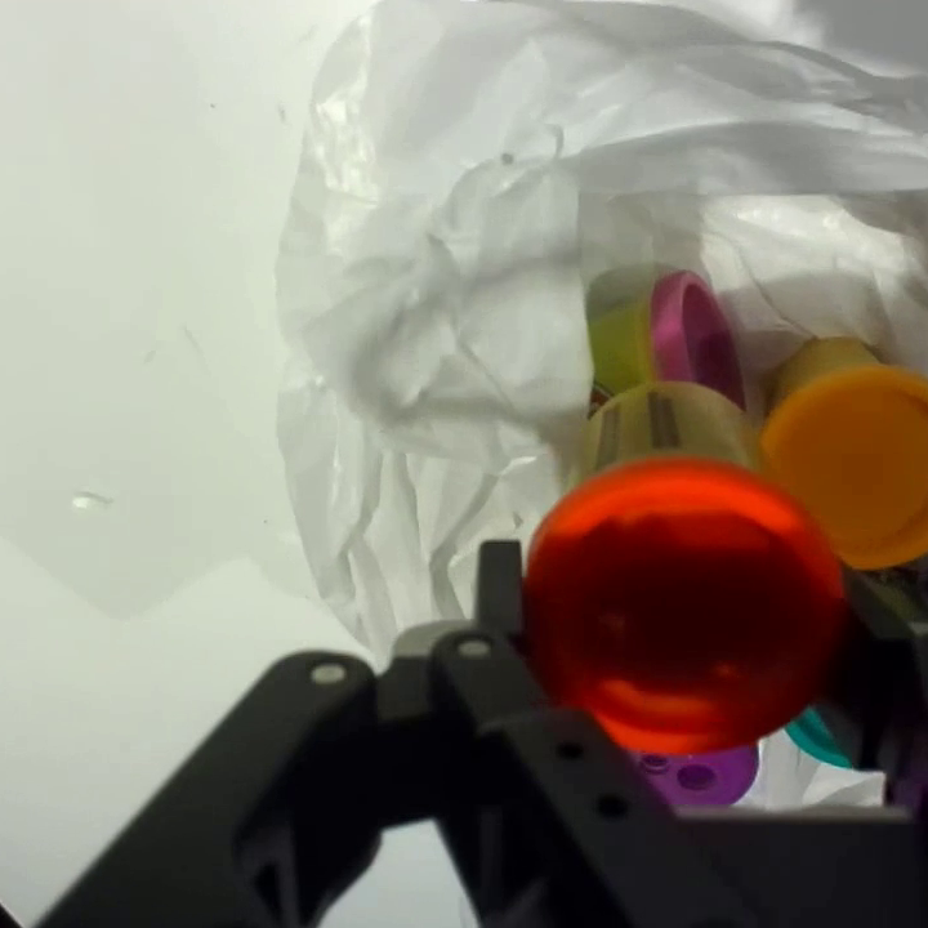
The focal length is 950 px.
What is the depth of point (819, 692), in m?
0.144
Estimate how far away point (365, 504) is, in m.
0.250
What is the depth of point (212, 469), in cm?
33.9
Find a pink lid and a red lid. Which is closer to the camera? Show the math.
Pink lid: pixel (695, 356), depth ~ 23.6 cm
Red lid: pixel (683, 571), depth ~ 14.2 cm
Compare the depths: 14.2 < 23.6
Closer to the camera: red lid
